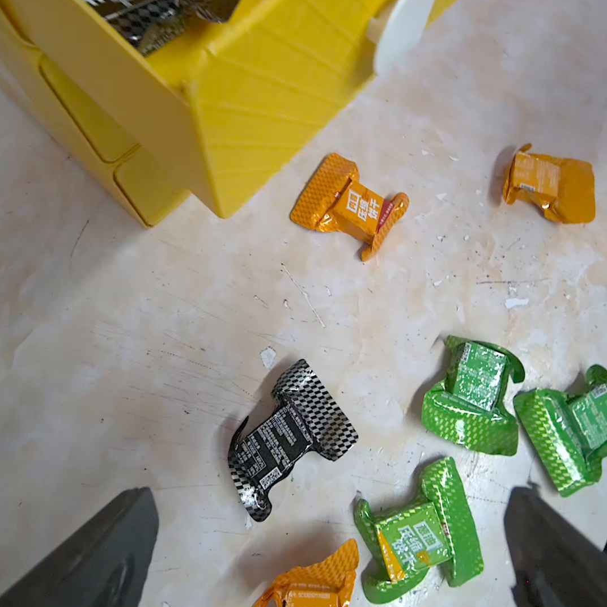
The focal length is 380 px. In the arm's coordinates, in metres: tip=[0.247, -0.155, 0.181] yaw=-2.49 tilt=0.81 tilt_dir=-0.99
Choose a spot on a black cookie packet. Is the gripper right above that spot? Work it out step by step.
Black cookie packet: pixel (307, 425)
Where the gripper would land: (302, 466)
Offset right in the image ≈ 0.002 m
Offset up in the image ≈ 0.025 m
Image right, in the arm's axes = (cos(yaw), sin(yaw)) = (cos(-2.49), sin(-2.49)) = (-0.795, -0.606)
Image up, in the arm's axes = (-sin(yaw), cos(yaw)) = (0.606, -0.795)
Move = offset right · image right + offset up · image up = 0.002 · (-0.795, -0.606) + 0.025 · (0.606, -0.795) = (0.014, -0.021) m
Target = tip + move = (0.247, -0.155) + (0.014, -0.021) = (0.261, -0.176) m
Distance to move = √(0.014² + (-0.021)²) = 0.025 m
Lined up (within 0.02 m)? 0.025 ≥ 0.02, so no
